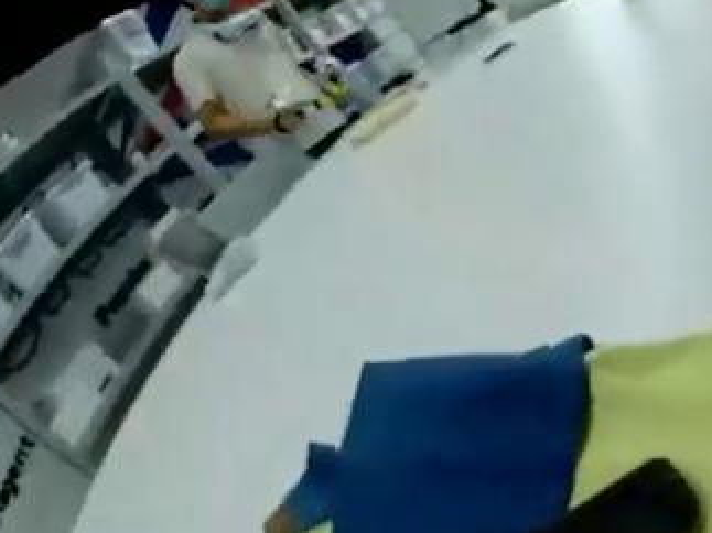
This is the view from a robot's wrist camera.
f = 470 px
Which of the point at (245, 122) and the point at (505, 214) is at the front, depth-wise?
the point at (505, 214)
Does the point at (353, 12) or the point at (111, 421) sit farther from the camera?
The point at (353, 12).
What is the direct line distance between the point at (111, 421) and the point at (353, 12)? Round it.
Close to 3.6 m.
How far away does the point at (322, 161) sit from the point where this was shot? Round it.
The camera is 1.4 m from the point at (322, 161).
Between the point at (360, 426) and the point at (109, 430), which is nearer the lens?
The point at (360, 426) is nearer.
